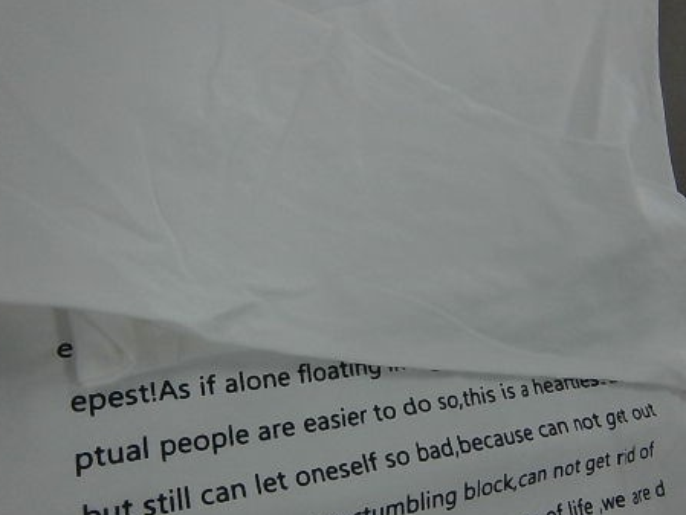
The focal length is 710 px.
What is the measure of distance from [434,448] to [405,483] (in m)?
0.023

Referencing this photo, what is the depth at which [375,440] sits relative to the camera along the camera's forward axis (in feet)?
1.113

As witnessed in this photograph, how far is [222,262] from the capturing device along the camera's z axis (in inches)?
12.88

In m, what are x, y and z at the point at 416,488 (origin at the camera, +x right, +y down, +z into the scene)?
(0.035, 0.111, 0.341)

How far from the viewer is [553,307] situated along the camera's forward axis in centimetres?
40.1

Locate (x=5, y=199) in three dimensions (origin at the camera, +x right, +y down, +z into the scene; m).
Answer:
(-0.139, -0.024, 0.299)

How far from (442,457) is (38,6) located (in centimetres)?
28.6

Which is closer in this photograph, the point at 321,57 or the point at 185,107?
the point at 185,107

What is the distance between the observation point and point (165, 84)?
34.4cm

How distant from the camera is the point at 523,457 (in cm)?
36.9

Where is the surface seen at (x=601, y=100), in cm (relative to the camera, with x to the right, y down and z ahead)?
(16.8, -10.3, 45.7)

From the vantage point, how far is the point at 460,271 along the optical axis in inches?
15.06

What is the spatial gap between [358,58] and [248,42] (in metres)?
0.063

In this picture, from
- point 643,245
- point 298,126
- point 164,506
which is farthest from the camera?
point 643,245

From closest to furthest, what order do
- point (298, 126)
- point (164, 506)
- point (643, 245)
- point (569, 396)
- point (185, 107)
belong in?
1. point (164, 506)
2. point (185, 107)
3. point (298, 126)
4. point (569, 396)
5. point (643, 245)

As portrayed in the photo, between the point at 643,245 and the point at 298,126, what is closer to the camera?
the point at 298,126

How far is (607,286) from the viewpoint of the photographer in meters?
0.418

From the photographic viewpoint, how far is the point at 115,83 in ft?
1.097

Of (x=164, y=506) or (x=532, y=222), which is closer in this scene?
(x=164, y=506)

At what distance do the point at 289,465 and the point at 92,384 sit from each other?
0.302ft

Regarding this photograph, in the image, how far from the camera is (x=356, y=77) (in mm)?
392

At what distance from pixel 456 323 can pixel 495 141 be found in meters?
0.117

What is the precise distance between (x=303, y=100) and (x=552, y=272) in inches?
6.74
